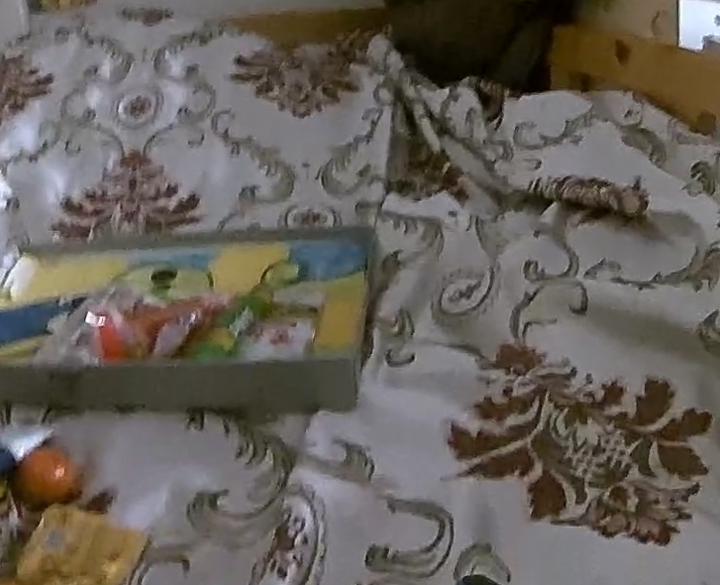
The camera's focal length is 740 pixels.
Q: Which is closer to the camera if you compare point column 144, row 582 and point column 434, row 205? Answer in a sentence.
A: That would be point column 144, row 582.
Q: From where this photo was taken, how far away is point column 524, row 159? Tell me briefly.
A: 714 millimeters, roughly.
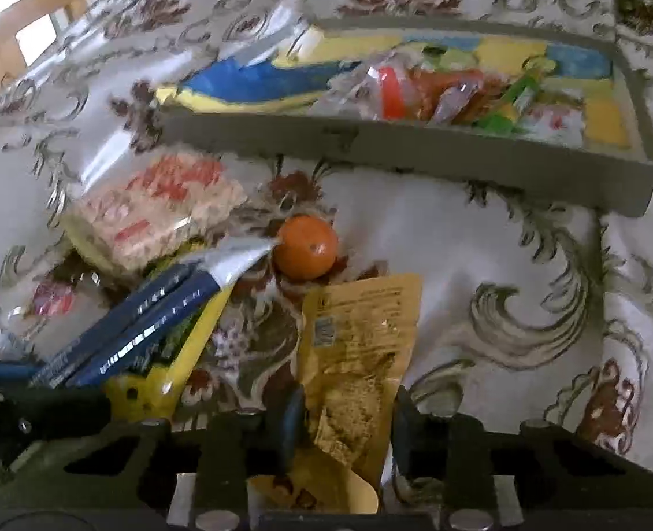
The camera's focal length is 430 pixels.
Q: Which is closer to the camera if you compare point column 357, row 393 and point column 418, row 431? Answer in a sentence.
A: That would be point column 418, row 431.
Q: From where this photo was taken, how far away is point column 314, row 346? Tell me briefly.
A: 151 millimeters, roughly.
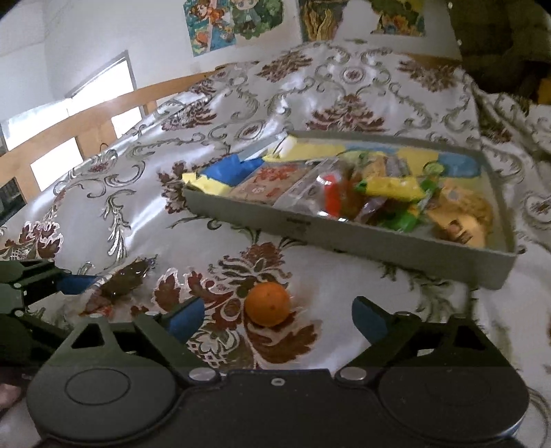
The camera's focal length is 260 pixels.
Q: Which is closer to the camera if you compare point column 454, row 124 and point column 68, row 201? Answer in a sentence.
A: That would be point column 68, row 201.
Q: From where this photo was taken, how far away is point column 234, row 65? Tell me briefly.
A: 878 millimeters, roughly.
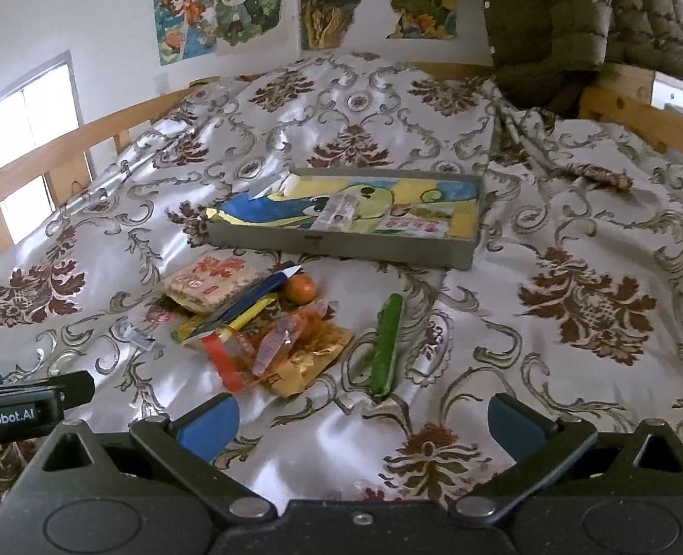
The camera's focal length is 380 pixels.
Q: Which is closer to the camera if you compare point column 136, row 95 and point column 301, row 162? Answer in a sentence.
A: That would be point column 301, row 162.
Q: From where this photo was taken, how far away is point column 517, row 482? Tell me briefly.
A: 56 millimeters, roughly.
